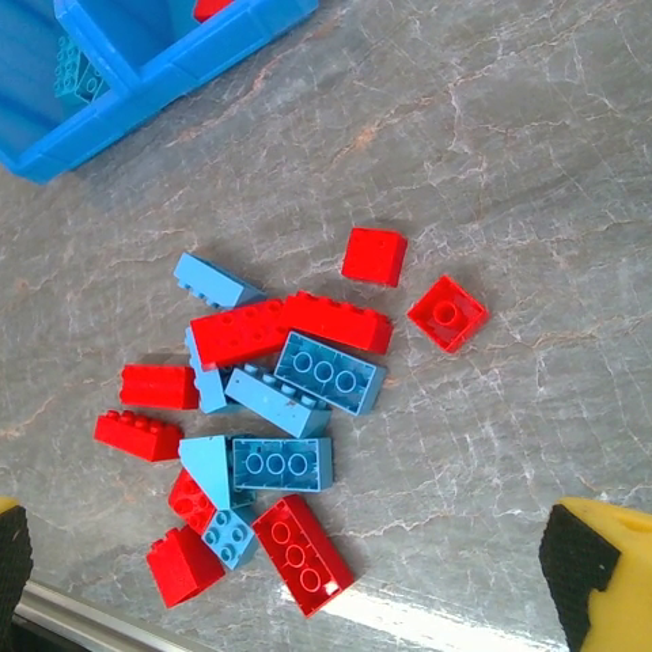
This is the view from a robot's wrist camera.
### Counting sideways only, which of the light blue brick at pixel <321, 370> or the small red studded plastic brick at pixel <447, 313> sits farther from the left side of the frame?
A. the light blue brick
B. the small red studded plastic brick
B

### Counting pixel columns from the left edge, does the small red studded plastic brick at pixel <447, 313> come before the middle column?
A. no
B. yes
A

